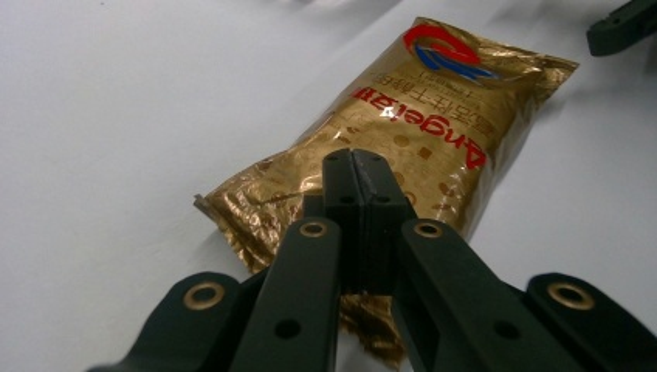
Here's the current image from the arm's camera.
1. distance from the surface at <454, 191> to the surface at <67, 284>? Measure in mm. Format: JSON
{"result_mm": 150}
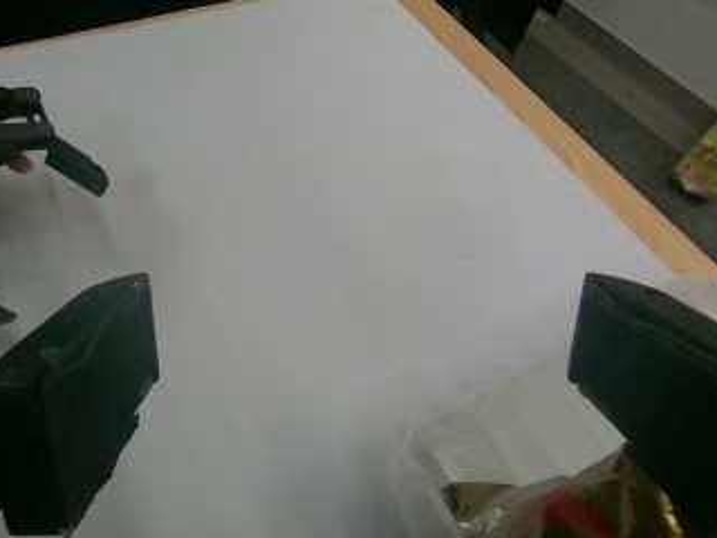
2. distance from the surface at <411, 337> to the surface at <173, 274>? Measure in mm. Format: JSON
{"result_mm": 162}
